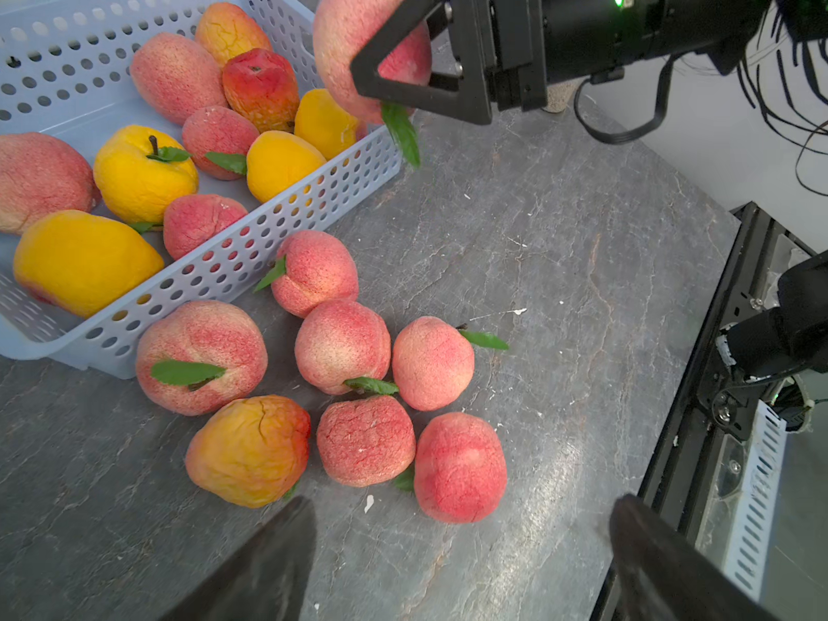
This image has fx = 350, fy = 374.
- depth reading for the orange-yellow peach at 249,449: 0.211 m
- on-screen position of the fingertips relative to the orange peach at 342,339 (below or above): Below
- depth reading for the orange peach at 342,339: 0.243 m
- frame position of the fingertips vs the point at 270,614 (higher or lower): Higher
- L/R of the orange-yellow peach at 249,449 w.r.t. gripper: Left
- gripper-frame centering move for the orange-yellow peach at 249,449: 0.129 m to the left, 0.076 m down
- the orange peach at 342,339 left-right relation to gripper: Left
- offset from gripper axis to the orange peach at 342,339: 0.083 m to the left, 0.037 m down
